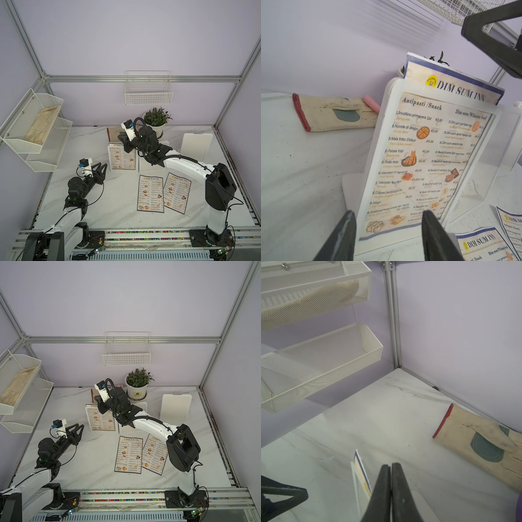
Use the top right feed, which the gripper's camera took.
Move the jaws to point at the pane near (459, 91): how far each way?
Options: right 2.8 inches and down 1.7 inches | left 2.8 inches and up 1.7 inches | left 2.8 inches and down 1.7 inches | right 2.8 inches and up 1.7 inches
right 2.8 inches and up 1.7 inches
Along the approach direction, how far must the gripper still advance to reach the pane near (459, 91)?
Options: 8.0 inches | 2.1 inches | 4.1 inches
4.1 inches
How far away along the pointing direction is the menu near (388, 214) from the gripper fingertips?
Options: 18.9 inches | 2.9 inches | 10.1 inches | 5.5 inches
2.9 inches
